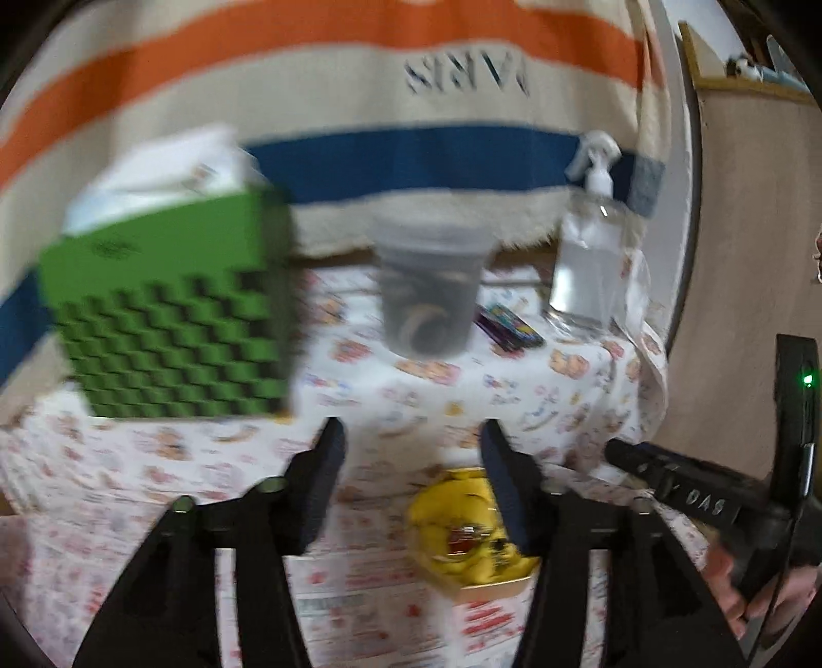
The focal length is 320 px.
Operator: Is the breadth of the translucent cup smaller than 1 inch? Answer yes or no.
Robot: no
Operator: What's the depth of the striped textile in this frame, in inches? No need to be exact.
Robot: 7
Operator: Estimate the camera's range to the green checkered box. (in inches) No need to be exact.
Robot: 5
